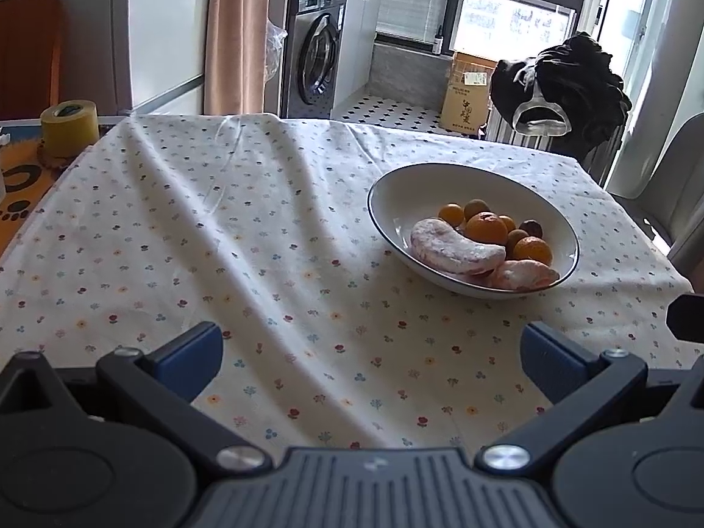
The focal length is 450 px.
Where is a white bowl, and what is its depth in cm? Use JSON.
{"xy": [410, 194], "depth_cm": 46.4}
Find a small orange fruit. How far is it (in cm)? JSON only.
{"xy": [532, 247], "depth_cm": 38.2}
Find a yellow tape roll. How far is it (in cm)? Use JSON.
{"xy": [68, 125], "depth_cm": 45.9}
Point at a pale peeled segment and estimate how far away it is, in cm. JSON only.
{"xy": [437, 244], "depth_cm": 38.7}
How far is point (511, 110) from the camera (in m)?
1.324
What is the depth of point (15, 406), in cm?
6.4
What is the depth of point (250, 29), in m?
1.266
